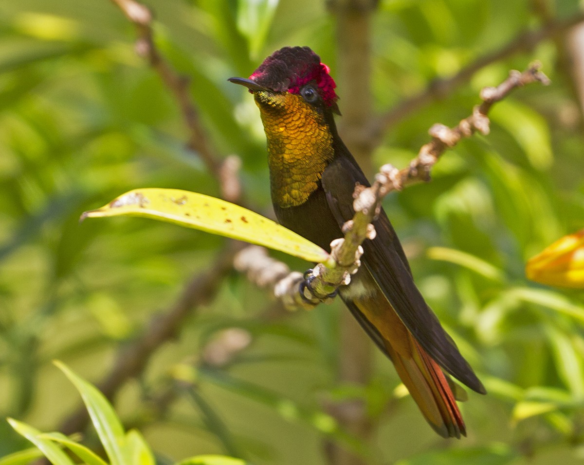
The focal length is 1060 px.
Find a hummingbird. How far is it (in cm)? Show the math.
Location: (322, 218)
Edge pixels: (264, 61), (459, 437)
Size in pixels = sqrt((459 - 264)^2 + (437 - 61)^2) = 424 px
Real size ≈ 8.9 cm
Depth = focal length * real size / size in pixels = 1060 * 8.9 / 424 = 22.2 cm
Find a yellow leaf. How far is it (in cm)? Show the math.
Location: (209, 218)
Edge pixels: (86, 211), (326, 253)
Size in pixels = sqrt((326 - 86)^2 + (253 - 211)^2) = 244 px
Real size ≈ 3.9 cm
Depth = focal length * real size / size in pixels = 1060 * 3.9 / 244 = 16.9 cm
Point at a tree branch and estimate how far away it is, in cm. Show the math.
Location: (371, 204)
Edge pixels: (278, 295), (537, 64)
Size in pixels = sqrt((537 - 278)^2 + (295 - 64)^2) = 347 px
Real size ≈ 5.6 cm
Depth = focal length * real size / size in pixels = 1060 * 5.6 / 347 = 17.1 cm
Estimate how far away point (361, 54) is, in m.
0.28
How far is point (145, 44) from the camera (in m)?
0.24
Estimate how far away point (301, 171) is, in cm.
23.1
